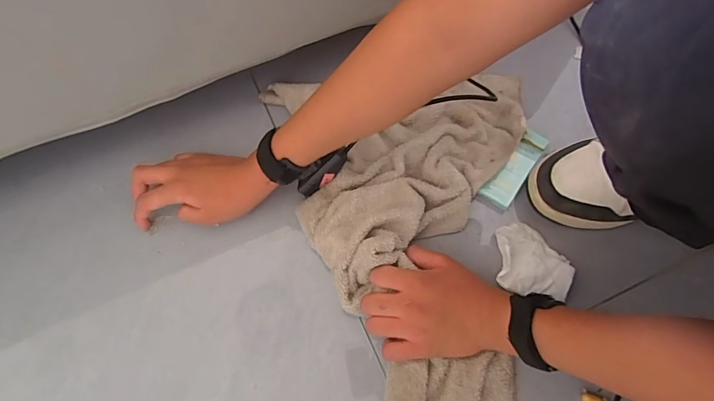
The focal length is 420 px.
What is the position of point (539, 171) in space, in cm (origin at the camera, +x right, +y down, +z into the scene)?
(21.1, -3.3, 48.5)

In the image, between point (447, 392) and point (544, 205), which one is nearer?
point (447, 392)

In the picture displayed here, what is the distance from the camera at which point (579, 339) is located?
32.4 cm

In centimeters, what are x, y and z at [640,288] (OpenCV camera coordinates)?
(31.1, 9.7, 46.2)

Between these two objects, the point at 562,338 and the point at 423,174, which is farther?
the point at 423,174

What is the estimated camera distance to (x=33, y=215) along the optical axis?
514mm

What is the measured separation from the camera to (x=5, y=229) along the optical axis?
19.96 inches

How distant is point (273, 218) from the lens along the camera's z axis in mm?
497

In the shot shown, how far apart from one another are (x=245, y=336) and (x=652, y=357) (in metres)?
0.363

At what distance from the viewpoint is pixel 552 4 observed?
250 mm

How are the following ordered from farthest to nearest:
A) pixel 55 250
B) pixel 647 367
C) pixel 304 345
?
pixel 55 250, pixel 304 345, pixel 647 367

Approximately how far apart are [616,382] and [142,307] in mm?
454

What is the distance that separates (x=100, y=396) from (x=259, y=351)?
0.165m

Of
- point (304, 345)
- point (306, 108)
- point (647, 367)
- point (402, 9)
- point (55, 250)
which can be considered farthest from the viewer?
point (55, 250)

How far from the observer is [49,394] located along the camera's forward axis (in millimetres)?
431

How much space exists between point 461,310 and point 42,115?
459 mm

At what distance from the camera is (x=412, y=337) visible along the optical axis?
0.412 m

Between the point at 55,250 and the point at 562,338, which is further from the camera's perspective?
the point at 55,250

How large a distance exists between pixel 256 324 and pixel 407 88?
0.296 meters

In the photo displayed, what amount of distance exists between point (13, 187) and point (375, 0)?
1.632ft

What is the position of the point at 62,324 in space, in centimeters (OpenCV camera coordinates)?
(-32.0, 13.5, 45.7)

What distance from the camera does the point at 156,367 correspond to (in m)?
0.442

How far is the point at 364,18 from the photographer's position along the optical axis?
49.5cm
